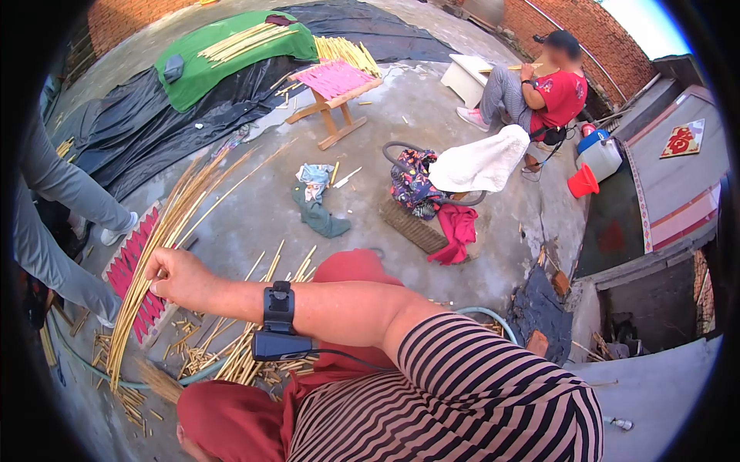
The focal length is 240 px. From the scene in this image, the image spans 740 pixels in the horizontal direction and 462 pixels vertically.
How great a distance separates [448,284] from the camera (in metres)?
0.890

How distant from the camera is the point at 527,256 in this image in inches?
43.46

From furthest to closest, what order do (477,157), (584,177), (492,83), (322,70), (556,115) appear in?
(584,177), (492,83), (556,115), (322,70), (477,157)

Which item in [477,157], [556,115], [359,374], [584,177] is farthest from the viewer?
[584,177]

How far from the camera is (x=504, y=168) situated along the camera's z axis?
521mm

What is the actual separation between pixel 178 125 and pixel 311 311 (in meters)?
1.162

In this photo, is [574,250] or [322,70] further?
[574,250]

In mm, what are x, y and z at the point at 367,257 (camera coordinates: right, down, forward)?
(-14, 45, 403)

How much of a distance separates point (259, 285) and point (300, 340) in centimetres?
8.0

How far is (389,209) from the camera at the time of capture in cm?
77.9

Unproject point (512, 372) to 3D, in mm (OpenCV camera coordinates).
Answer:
(110, 114, 141)

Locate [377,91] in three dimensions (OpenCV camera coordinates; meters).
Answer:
(0.010, -0.803, 1.199)

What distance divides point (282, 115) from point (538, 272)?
1.575 metres

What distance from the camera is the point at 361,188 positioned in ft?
3.029

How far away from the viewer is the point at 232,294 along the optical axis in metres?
0.221

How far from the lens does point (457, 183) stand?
2.052 ft

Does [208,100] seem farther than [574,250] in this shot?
No

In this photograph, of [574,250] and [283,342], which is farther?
[574,250]

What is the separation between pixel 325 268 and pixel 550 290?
1.343 m

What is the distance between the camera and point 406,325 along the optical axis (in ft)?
0.835

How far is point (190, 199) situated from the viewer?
415mm

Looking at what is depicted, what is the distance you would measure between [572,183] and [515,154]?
1.887 metres

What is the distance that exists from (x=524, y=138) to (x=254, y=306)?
0.625 m
